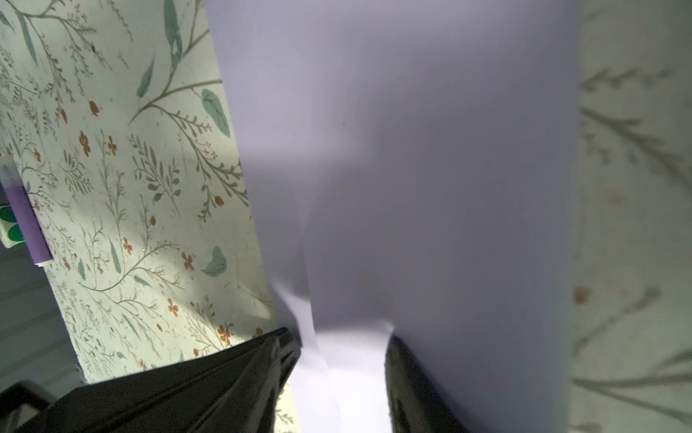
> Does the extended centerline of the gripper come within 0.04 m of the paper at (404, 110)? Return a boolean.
false
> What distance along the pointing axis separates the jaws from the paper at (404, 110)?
about 0.014 m
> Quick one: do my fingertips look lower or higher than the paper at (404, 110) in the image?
lower
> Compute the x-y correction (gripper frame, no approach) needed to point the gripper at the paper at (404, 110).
0.020 m to the right, 0.081 m up
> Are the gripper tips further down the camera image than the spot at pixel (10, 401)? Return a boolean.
false
